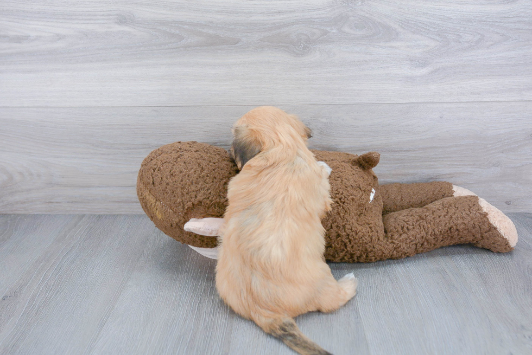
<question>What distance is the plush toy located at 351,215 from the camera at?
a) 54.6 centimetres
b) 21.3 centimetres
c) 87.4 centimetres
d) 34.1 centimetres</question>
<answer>a)</answer>
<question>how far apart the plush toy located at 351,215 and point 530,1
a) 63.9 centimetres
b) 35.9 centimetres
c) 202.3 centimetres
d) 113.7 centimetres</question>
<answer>b)</answer>
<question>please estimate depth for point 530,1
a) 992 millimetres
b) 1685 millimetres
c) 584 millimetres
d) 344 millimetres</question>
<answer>c)</answer>
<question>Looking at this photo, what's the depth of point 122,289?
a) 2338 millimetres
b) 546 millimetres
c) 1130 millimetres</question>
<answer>b)</answer>
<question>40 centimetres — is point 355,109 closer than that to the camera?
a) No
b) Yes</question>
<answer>a)</answer>
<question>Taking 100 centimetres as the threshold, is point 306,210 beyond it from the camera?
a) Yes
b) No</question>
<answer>b)</answer>
